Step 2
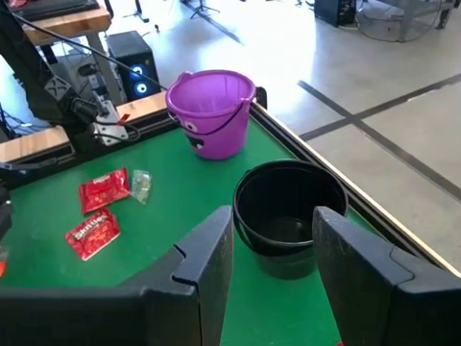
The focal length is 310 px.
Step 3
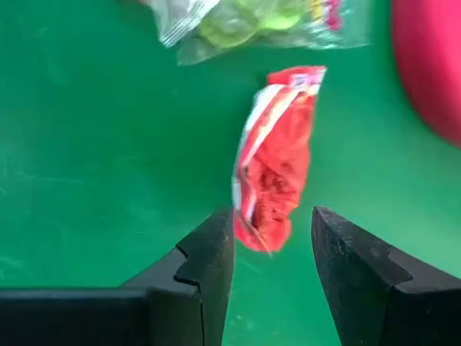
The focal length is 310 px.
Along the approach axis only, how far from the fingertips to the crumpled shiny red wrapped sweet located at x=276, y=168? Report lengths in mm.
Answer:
23 millimetres
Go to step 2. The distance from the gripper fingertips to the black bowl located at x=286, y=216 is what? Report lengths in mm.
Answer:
408 millimetres
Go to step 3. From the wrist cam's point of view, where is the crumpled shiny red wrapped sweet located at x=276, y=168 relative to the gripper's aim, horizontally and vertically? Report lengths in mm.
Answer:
Left 1 millimetre / up 12 millimetres
